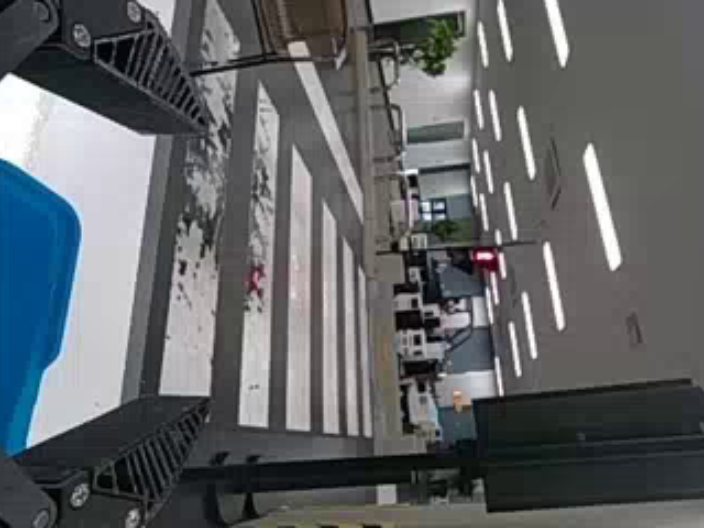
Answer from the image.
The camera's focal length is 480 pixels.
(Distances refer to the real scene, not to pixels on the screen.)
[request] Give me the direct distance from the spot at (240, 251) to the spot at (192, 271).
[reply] 56 centimetres.
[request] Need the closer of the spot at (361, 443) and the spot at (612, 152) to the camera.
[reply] The spot at (612, 152).
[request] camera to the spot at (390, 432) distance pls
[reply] 658 centimetres.
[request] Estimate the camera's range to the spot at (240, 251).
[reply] 273 centimetres.
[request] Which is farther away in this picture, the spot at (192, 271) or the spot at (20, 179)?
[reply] The spot at (192, 271).
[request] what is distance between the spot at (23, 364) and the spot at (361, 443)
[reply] 545 centimetres.
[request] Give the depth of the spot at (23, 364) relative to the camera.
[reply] 34 centimetres.
